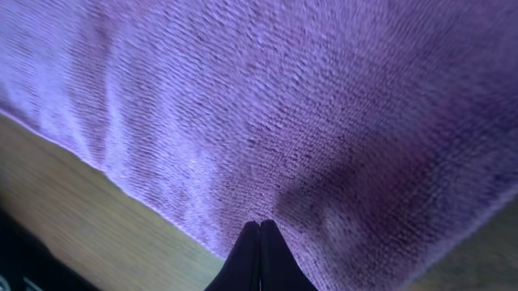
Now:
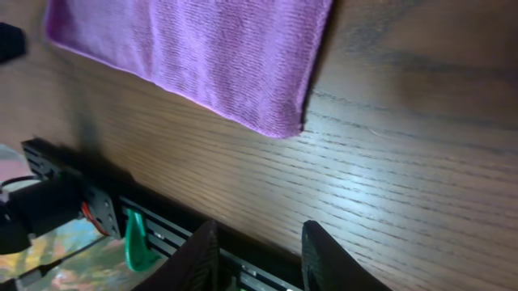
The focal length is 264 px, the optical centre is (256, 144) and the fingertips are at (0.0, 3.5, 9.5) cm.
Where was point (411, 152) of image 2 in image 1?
out of view
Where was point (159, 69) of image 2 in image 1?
[120, 168]
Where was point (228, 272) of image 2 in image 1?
out of view
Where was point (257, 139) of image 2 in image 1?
out of view
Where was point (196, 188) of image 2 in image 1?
out of view
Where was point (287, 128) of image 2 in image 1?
out of view
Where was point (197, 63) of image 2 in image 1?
[188, 181]
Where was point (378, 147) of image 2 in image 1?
out of view
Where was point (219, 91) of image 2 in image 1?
[225, 236]
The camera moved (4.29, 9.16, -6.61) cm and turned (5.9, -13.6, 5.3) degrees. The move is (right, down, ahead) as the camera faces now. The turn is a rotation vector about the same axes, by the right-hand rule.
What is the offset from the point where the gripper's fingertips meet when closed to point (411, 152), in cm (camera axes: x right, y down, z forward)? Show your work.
Same point in image 1: out of view, so can't triangulate
Depth ≈ 13.3 cm
Right of the camera = (x − centre x) × depth ÷ focal length = (411 − 256) × 13.3 ÷ 264 = 7.8 cm
Down from the camera = (y − centre y) × depth ÷ focal length = (152 − 144) × 13.3 ÷ 264 = 0.4 cm
From the fingertips = (right, down, depth) − fingertips = (7.8, 0.4, 13.3) − (0.0, 3.5, 9.5) = (7.8, -3.1, 3.8) cm
Between the fingers? no
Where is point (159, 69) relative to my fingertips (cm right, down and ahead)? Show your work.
Same point in image 1: (120, 168)
Lens distortion: small
With the camera's turn undone = (120, 168) rotated by (-5.9, 13.6, -5.3) degrees = (194, 202)
Shift in y = 202 − 69 = 133 px
Pixels from centre = 202 − 144 = 58 px
Depth = (focal length × move down − pixels from centre × move ahead) ÷ shift = (264 × 9.16 − 58 × (-6.61)) ÷ 133 = (2418.24 − (-383.38)) ÷ 133 = 2801.62 ÷ 133 = 21.1 cm
Right of the camera = (x − centre x) × depth ÷ focal length = (159 − 256) × 21.1 ÷ 264 = -7.8 cm
Down from the camera = (y − centre y) × depth ÷ focal length = (69 − 144) × 21.1 ÷ 264 = -6.0 cm
From the fingertips = (right, down, depth) − fingertips = (-7.8, -6.0, 21.1) − (0.0, 3.5, 9.5) = (-7.8, -9.5, 11.6) cm
Between the fingers? no
